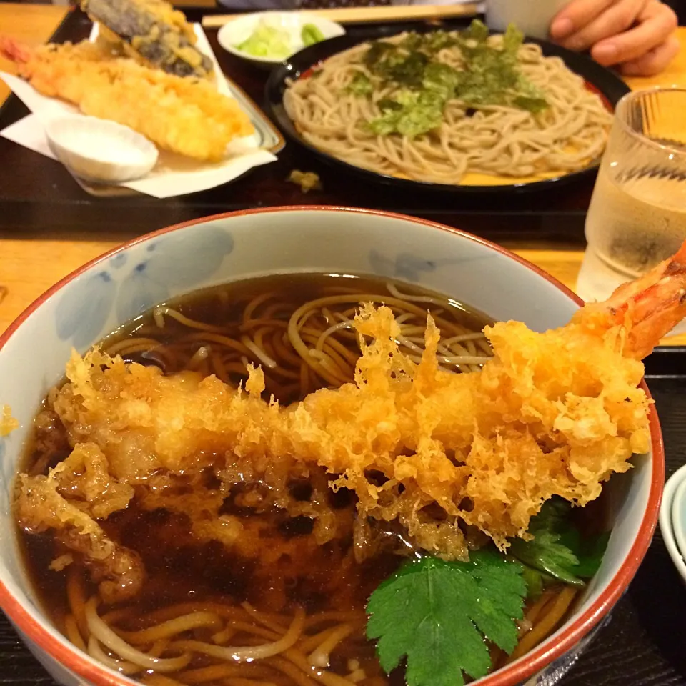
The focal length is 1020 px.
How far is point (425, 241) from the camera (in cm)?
45.9
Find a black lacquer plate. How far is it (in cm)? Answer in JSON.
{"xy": [348, 41], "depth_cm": 72.4}
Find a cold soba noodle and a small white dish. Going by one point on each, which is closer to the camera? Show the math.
Cold soba noodle: pixel (449, 108), depth ≈ 66.2 cm
Small white dish: pixel (278, 23), depth ≈ 74.8 cm
Compare the depths: 66.2 < 74.8
Answer: cold soba noodle
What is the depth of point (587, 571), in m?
0.396
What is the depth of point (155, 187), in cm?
54.8
